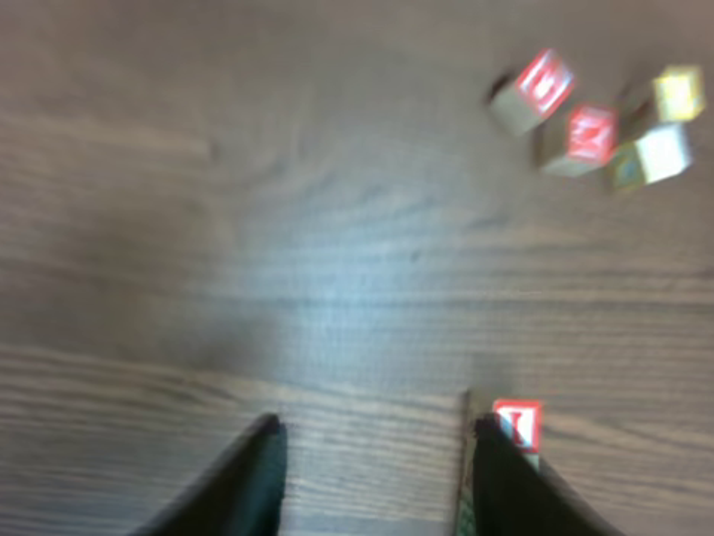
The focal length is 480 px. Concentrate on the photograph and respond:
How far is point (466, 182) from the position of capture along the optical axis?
0.302m

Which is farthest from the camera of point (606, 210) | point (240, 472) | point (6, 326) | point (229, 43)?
point (606, 210)

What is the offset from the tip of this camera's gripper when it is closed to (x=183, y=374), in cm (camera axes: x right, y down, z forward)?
(-9.3, 2.2, 16.1)

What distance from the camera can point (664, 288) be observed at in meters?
0.334

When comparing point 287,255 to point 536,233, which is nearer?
point 287,255

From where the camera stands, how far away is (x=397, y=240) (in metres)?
0.289

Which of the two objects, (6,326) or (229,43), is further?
(229,43)

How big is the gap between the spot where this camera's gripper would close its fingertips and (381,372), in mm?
189

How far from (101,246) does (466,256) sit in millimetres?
204

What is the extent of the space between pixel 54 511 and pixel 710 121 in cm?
48.9

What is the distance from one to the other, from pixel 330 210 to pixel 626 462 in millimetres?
260

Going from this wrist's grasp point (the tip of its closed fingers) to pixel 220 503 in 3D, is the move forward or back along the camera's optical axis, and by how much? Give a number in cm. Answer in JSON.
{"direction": "back", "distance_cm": 3.3}

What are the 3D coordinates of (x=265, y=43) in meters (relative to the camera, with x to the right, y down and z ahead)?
(-0.052, -0.128, 0.278)

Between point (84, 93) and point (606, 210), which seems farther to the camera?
point (606, 210)

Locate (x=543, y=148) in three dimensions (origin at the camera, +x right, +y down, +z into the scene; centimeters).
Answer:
(12.3, -7.9, 31.3)

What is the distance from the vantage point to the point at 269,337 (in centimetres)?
26.8

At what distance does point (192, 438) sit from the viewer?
10.04 inches

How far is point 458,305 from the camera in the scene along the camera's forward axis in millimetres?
296

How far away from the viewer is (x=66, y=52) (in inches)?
9.96

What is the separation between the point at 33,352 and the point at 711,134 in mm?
464

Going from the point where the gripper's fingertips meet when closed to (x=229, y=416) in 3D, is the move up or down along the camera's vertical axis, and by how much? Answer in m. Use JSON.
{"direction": "down", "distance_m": 0.045}

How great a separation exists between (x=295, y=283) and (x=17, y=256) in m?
0.137

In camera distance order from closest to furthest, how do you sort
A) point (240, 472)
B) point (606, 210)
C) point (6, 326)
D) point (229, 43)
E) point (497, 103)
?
point (240, 472)
point (6, 326)
point (229, 43)
point (497, 103)
point (606, 210)

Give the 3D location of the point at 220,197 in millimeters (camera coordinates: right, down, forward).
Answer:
(-74, -39, 267)

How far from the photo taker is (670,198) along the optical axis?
340mm

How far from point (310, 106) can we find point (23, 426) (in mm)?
222

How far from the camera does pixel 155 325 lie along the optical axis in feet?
0.834
